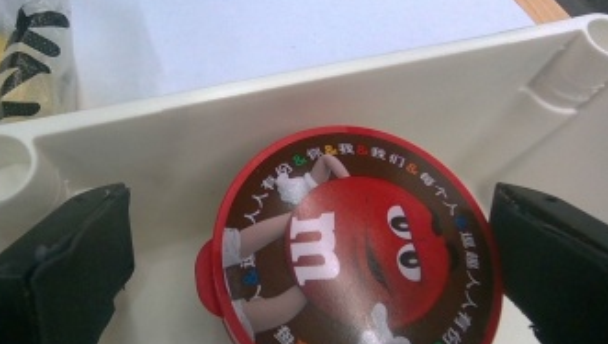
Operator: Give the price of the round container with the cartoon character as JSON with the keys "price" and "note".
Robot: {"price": null, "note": "The photo doesn't show what the container costs, so I can't tell."}
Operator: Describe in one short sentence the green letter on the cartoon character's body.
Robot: The letter on the character's body is white, not green, and it is a lowercase "m".
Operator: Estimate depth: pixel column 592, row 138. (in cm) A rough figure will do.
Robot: about 15 cm
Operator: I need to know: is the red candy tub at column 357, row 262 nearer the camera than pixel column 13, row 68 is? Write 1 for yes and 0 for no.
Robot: 1
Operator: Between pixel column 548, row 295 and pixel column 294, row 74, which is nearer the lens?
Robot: pixel column 548, row 295
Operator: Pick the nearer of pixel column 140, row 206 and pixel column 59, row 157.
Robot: pixel column 59, row 157
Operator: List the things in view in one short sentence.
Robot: There is a round M&M's container in a white plastic bin, two dark gripper fingers, a clear package with dark markings, and a pale surface behind the bin.
